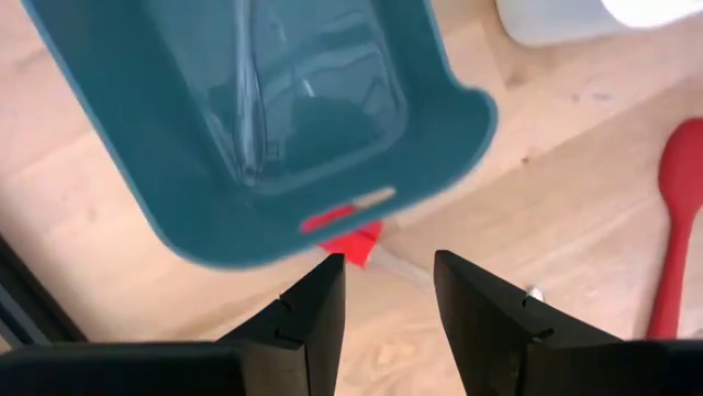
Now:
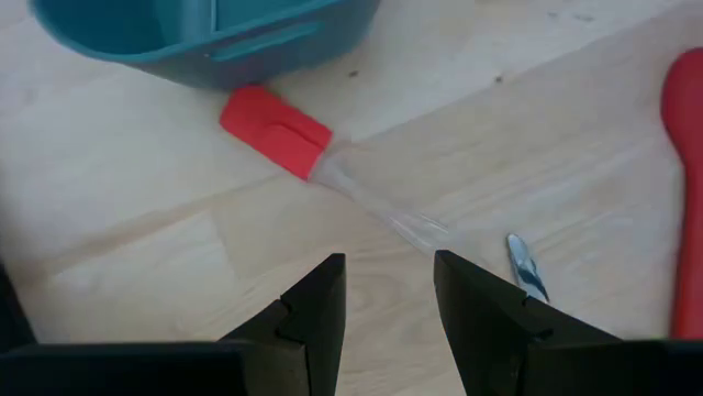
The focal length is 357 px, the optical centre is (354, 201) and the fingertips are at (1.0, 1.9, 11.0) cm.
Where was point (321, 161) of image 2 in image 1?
[374, 249]
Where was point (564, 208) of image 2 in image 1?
[572, 262]
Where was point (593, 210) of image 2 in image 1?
[595, 261]
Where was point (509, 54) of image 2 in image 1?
[534, 136]
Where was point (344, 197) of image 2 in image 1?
[393, 276]
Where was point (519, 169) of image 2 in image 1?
[538, 235]
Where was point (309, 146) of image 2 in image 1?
[364, 240]
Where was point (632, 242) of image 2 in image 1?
[623, 281]
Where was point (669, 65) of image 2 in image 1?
[670, 134]
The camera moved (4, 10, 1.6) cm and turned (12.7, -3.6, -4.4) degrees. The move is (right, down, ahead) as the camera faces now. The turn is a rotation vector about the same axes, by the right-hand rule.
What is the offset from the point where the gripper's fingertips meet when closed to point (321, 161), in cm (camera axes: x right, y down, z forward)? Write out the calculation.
Match in image 1: (374, 249)
Lens distortion: small
With the camera's turn undone = (374, 249) rotated by (-12.7, 3.6, 4.4) degrees = (391, 336)
Disparity in y = 336 − 161 = 175 px
Pixels from centre = 336 − 201 = 135 px
Depth = (focal length × move down − pixels from centre × move ahead) / disparity = (357 × 10 − 135 × 1.6) / 175 = (3570 − 216) / 175 = 3354 / 175 = 19.2 cm
Right of the camera = (x − centre x) × depth / focal length = (321 − 354) × 19.2 / 357 = -1.8 cm
Down from the camera = (y − centre y) × depth / focal length = (161 − 201) × 19.2 / 357 = -2.2 cm
Offset = (right, down, depth) − fingertips = (-1.8, -2.2, 19.2) − (1.0, 1.9, 11.0) = (-2.8, -4.1, 8.2) cm
Between the fingers? no
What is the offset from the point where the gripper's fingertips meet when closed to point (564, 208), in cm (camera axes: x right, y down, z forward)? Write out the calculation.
Match in image 1: (572, 262)
Lens distortion: small
With the camera's turn undone = (572, 262) rotated by (-12.7, 3.6, 4.4) degrees = (613, 373)
Disparity in y = 373 − 208 = 165 px
Pixels from centre = 373 − 201 = 172 px
Depth = (focal length × move down − pixels from centre × move ahead) / disparity = (357 × 10 − 172 × 1.6) / 165 = (3570 − 275.2) / 165 = 3294.8 / 165 = 20.0 cm
Right of the camera = (x − centre x) × depth / focal length = (564 − 354) × 20.0 / 357 = 11.8 cm
Down from the camera = (y − centre y) × depth / focal length = (208 − 201) × 20.0 / 357 = 0.4 cm
Offset = (right, down, depth) − fingertips = (11.8, 0.4, 20.0) − (1.0, 1.9, 11.0) = (10.8, -1.5, 9.0) cm
Between the fingers? no
